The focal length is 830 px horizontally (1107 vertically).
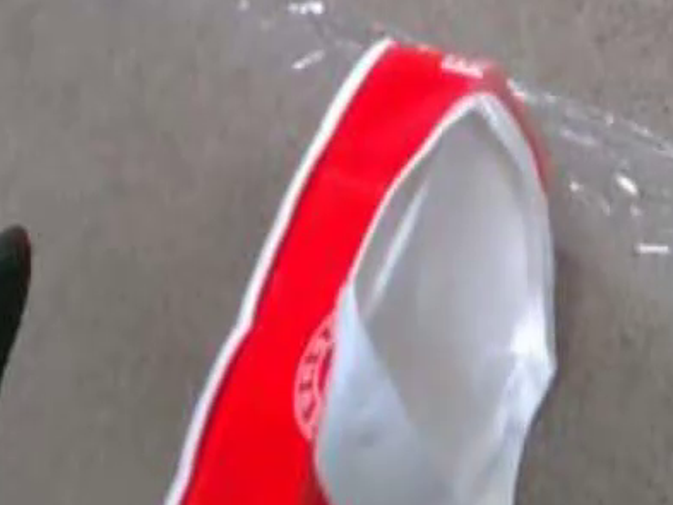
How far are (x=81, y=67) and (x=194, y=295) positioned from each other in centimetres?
8.6

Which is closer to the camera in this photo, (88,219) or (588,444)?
(588,444)

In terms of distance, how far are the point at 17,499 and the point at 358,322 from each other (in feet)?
0.424

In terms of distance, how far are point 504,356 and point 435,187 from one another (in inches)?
1.73

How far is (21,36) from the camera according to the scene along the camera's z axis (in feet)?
1.021

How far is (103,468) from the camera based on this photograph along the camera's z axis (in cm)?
24.9

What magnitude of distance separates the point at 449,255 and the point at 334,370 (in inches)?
1.48

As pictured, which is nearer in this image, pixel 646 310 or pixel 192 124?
pixel 646 310

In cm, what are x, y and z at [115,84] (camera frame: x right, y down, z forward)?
(-8.0, -4.5, 29.8)

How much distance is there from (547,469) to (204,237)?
11.9cm

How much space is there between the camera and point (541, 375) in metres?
0.227

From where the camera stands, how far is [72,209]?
0.282 meters

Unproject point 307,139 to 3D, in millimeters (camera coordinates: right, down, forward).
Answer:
(-10, -28, 282)

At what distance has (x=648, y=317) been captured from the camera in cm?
25.1

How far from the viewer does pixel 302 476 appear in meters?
0.183

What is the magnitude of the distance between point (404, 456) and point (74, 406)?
11.9 cm

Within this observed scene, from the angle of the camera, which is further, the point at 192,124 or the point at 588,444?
the point at 192,124

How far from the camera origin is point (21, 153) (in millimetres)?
292

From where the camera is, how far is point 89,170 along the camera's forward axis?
286mm

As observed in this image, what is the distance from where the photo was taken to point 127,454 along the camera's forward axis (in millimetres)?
250

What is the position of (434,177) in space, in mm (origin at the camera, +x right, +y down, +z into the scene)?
(22, -13, 195)
